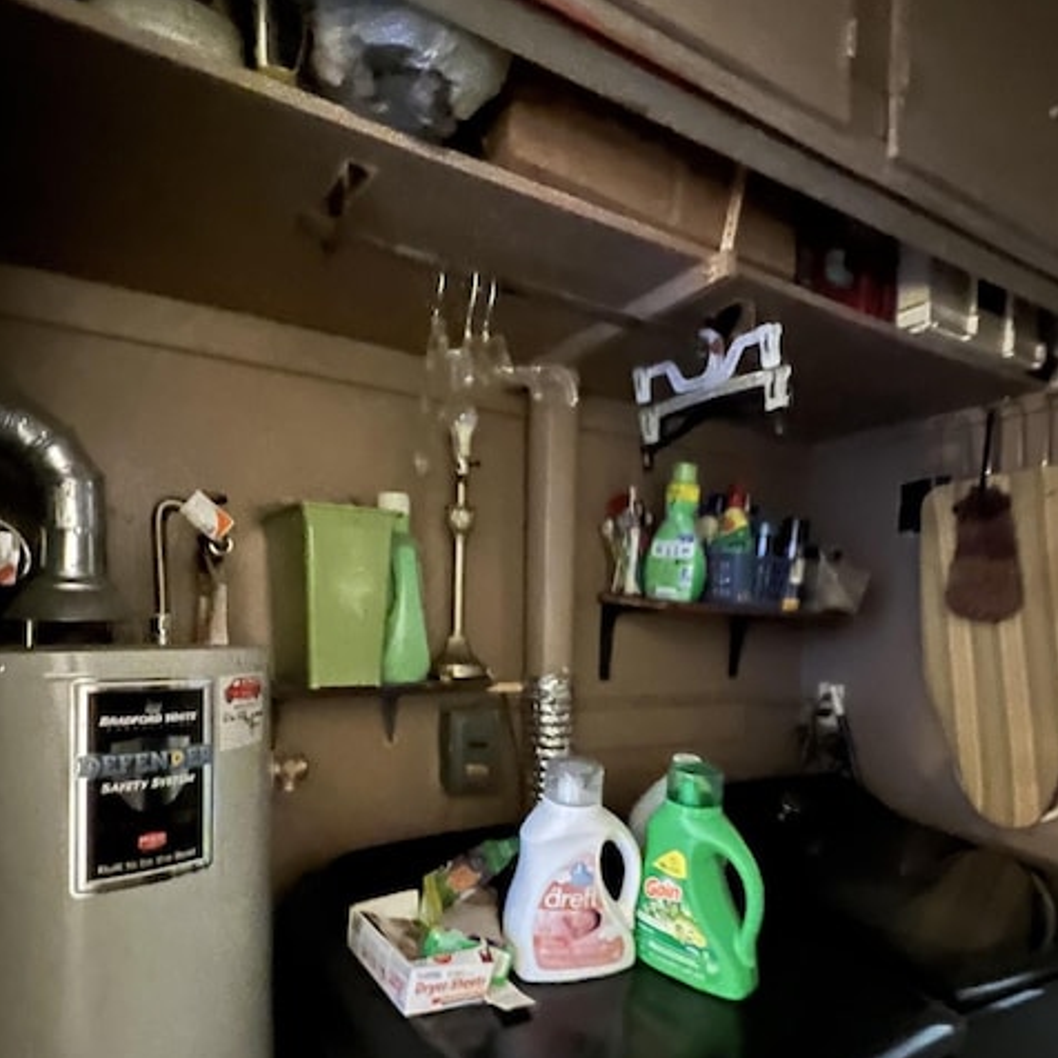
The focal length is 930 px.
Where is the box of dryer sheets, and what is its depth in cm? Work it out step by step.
Position in the image: (414, 970)
Endpoints: (347, 921), (490, 990)
Apparent size = √((490 − 347)² + (990 − 921)²) = 159 px
Physical size ≈ 17.3 cm
Distance = focal length × physical size ÷ apparent size = 930 × 17.3 ÷ 159 = 101.2 cm
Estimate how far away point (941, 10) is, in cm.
111.7
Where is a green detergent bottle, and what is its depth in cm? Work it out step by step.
Position in the image: (699, 887)
Endpoints: (683, 756), (710, 992)
Apparent size = √((710 − 683)² + (992 − 756)²) = 238 px
Physical size ≈ 27.7 cm
Distance = focal length × physical size ÷ apparent size = 930 × 27.7 ÷ 238 = 108.2 cm
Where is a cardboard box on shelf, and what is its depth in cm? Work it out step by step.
Position in the image: (627, 167)
Endpoints: (501, 107), (794, 247)
Apparent size = √((794 − 501)² + (247 − 107)²) = 325 px
Physical size ≈ 37.1 cm
Distance = focal length × physical size ÷ apparent size = 930 × 37.1 ÷ 325 = 106.2 cm
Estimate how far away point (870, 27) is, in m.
1.056
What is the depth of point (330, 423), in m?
1.402
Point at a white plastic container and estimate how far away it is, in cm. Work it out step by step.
Position in the image: (572, 883)
Endpoints: (567, 979), (576, 756)
Apparent size = √((576 − 567)² + (979 − 756)²) = 223 px
Physical size ≈ 25.9 cm
Distance = focal length × physical size ÷ apparent size = 930 × 25.9 ÷ 223 = 108.0 cm
